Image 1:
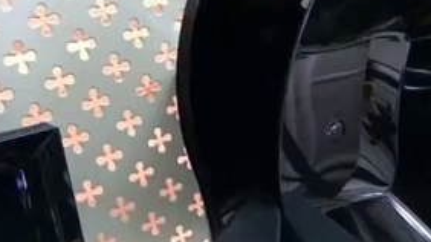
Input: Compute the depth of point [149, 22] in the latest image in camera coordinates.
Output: approx. 0.269 m
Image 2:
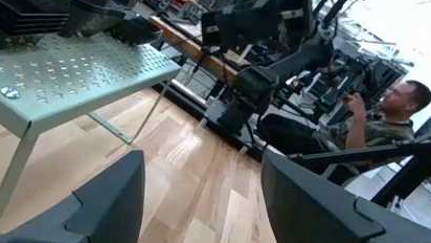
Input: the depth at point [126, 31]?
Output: approx. 0.395 m
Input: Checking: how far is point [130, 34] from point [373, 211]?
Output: approx. 0.375 m
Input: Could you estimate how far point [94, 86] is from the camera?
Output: approx. 0.251 m
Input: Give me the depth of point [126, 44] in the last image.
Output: approx. 0.401 m
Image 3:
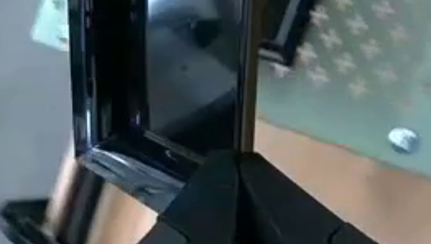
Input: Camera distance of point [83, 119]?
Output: approx. 0.157 m
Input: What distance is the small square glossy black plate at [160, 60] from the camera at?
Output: approx. 0.152 m
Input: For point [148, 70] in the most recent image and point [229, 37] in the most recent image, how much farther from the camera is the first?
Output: approx. 0.022 m
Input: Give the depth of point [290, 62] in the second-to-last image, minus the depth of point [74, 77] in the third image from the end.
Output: 0.554 m
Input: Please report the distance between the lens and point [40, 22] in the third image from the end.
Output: approx. 0.240 m
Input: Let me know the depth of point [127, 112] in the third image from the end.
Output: approx. 0.262 m
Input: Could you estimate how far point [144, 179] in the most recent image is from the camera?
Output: approx. 0.146 m
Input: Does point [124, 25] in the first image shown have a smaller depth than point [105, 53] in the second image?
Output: yep
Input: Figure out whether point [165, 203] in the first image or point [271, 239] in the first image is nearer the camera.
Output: point [271, 239] in the first image
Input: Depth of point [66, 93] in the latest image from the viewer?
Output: approx. 1.554 m
